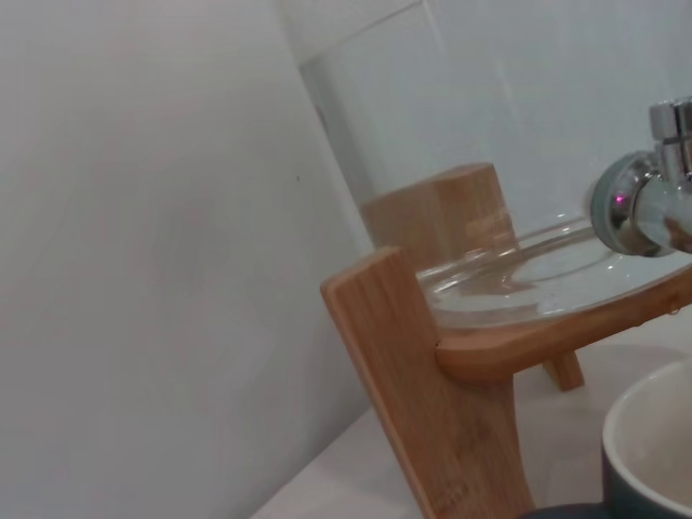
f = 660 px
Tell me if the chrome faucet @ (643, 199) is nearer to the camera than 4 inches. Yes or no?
no
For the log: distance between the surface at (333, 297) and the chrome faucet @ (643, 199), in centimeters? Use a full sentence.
The straight-line distance between the surface at (333, 297) and the chrome faucet @ (643, 199) is 10.6 centimeters.
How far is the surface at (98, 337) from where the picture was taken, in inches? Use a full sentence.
The camera is separated from the surface at (98, 337) by 13.6 inches.
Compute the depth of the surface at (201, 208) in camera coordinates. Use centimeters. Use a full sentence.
The camera sees the surface at (201, 208) at a depth of 39.9 centimeters.
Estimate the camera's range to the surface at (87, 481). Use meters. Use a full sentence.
The surface at (87, 481) sits 0.335 meters from the camera.
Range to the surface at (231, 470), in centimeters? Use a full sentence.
The surface at (231, 470) is at a depth of 39.6 centimeters.
